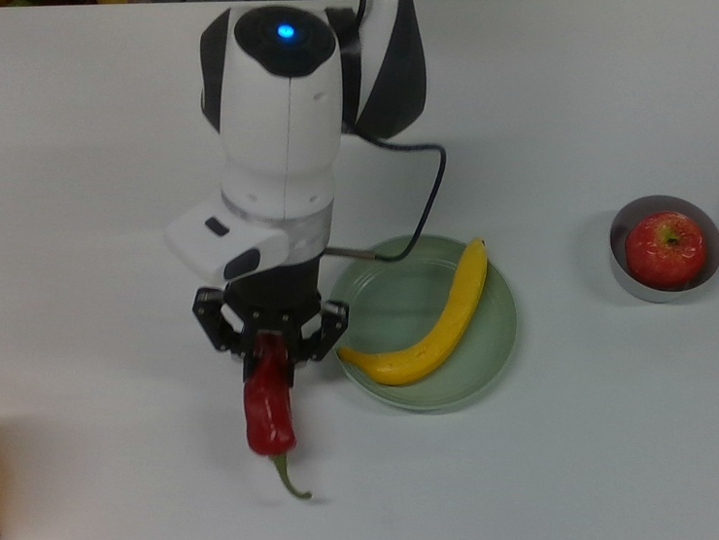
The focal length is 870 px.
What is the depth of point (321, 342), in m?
0.78
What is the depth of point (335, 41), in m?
0.60
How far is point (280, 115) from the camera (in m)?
0.58
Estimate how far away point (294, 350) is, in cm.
78.7
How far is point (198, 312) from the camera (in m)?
0.75
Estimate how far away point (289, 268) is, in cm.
69.6
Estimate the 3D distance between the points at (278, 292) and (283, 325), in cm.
5.6
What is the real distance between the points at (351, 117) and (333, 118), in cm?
8.6
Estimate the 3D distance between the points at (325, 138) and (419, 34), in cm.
14.3
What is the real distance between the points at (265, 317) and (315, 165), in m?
0.18
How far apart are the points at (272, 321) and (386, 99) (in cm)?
21.8
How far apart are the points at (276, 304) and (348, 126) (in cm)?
15.7
